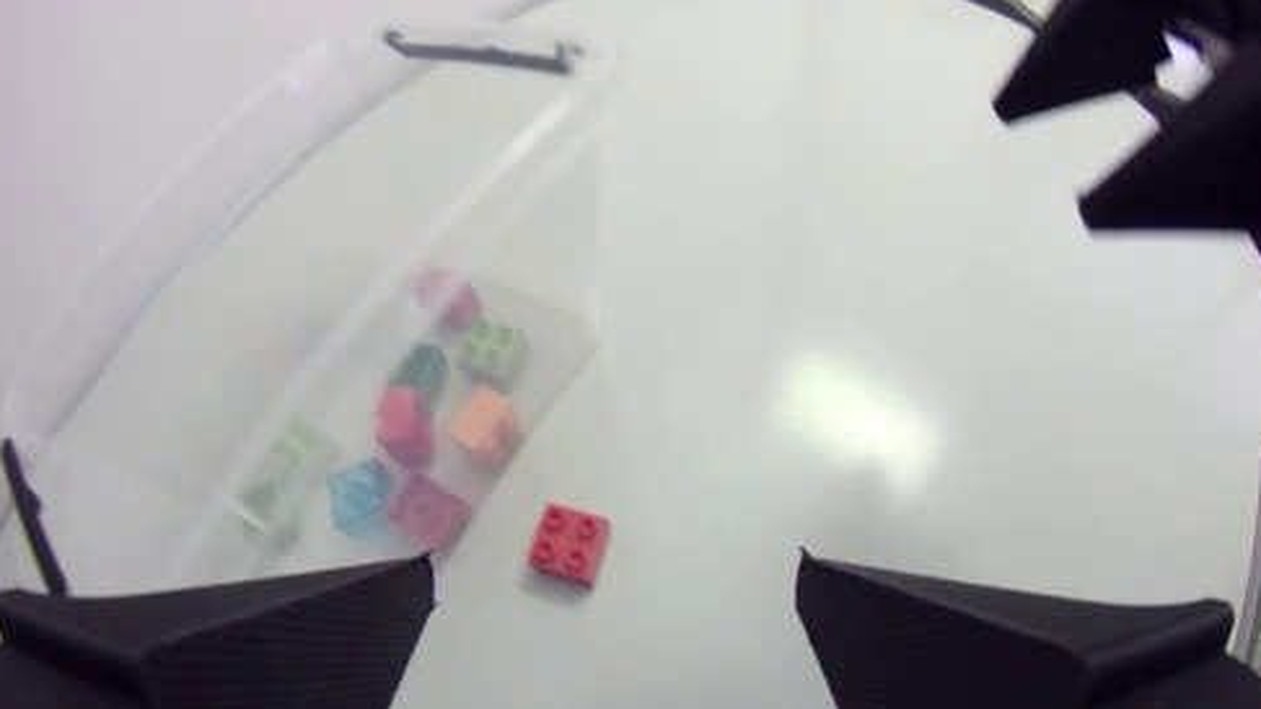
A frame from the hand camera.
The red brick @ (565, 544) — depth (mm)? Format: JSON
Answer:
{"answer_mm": 272}
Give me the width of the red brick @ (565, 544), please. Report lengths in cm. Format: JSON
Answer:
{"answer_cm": 3.4}
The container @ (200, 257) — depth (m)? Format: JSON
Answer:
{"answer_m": 0.227}
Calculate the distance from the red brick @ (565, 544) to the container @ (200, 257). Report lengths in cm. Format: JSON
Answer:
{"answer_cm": 23.0}
